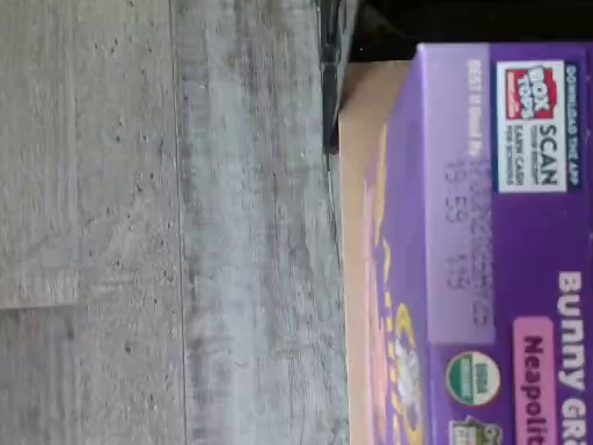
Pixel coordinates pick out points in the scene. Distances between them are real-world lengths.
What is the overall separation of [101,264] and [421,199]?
0.300 metres

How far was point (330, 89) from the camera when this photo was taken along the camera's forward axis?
35.2cm

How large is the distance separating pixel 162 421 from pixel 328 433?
9.3 cm

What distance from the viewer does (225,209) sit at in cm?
40.5

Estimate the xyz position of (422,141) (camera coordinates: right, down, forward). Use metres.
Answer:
(0.024, -0.016, 0.134)

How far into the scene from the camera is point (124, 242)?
1.323 feet

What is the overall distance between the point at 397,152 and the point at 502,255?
0.157ft

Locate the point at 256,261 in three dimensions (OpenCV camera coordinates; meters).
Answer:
(-0.023, 0.022, 0.403)

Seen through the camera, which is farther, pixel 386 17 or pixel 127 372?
pixel 127 372

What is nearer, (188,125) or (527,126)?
(527,126)

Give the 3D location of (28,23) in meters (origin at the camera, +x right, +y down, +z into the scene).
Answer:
(-0.154, -0.114, 0.413)

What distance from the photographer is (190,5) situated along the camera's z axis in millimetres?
415

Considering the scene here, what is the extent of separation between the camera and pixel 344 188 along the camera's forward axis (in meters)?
0.335

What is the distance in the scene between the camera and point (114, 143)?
40.8cm

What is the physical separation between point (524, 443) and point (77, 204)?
0.329 meters

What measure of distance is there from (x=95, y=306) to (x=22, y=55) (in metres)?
0.150

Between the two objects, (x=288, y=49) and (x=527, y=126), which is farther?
(x=288, y=49)

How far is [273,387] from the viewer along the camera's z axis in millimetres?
397

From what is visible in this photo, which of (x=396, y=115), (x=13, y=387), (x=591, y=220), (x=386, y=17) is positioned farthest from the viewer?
(x=13, y=387)

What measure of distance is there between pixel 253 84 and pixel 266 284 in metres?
0.117

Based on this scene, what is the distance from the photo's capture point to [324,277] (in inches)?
15.84

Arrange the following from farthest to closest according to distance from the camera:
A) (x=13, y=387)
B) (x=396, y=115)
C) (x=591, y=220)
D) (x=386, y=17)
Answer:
1. (x=13, y=387)
2. (x=386, y=17)
3. (x=396, y=115)
4. (x=591, y=220)

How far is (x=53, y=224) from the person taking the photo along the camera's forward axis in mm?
404
